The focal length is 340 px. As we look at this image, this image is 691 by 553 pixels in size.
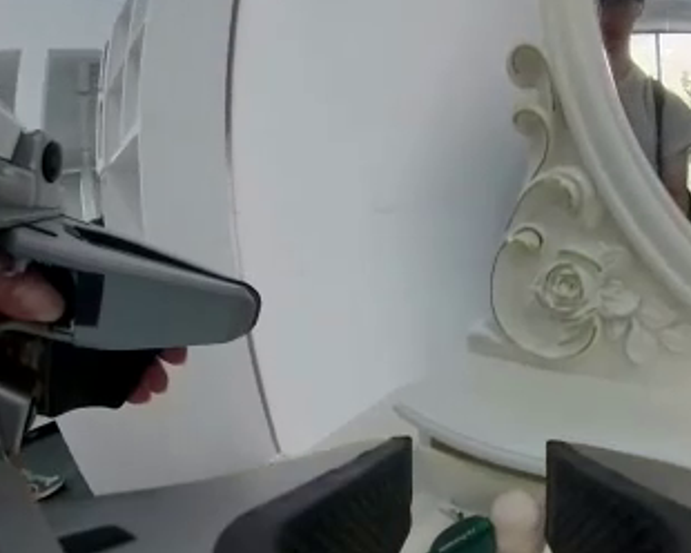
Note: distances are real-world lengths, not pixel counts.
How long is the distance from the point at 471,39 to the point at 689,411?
49.6 cm

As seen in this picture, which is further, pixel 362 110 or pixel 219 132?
pixel 219 132

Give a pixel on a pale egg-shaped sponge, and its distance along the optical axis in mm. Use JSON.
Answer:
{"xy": [516, 527], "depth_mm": 181}

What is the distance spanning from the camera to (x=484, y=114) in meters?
0.371

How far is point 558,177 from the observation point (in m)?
0.242

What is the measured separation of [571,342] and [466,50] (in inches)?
15.26

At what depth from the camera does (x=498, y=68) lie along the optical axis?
344 millimetres

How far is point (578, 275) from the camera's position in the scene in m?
0.236

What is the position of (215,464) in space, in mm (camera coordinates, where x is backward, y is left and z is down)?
(-1043, 445, 576)

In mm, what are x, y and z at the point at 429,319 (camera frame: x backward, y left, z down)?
(-506, -124, 68)

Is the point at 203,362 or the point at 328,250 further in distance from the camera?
the point at 203,362

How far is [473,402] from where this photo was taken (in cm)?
27.1

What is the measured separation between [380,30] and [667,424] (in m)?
0.648

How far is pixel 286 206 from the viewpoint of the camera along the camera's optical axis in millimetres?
791

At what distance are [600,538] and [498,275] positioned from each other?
28.6cm

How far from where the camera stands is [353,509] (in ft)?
0.242

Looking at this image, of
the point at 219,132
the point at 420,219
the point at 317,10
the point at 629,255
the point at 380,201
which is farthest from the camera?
the point at 219,132

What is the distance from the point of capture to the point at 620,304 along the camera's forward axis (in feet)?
0.733
